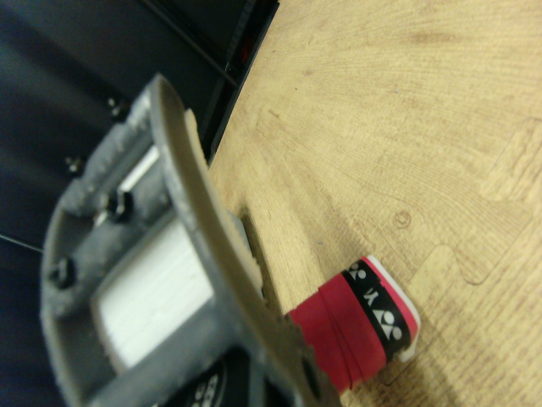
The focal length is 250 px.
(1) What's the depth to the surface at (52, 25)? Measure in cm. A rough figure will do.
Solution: 54 cm or so.
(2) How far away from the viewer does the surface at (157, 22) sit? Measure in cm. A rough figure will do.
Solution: Depth: 59 cm.
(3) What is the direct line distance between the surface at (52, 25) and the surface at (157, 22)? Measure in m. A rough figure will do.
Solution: It's about 0.21 m.
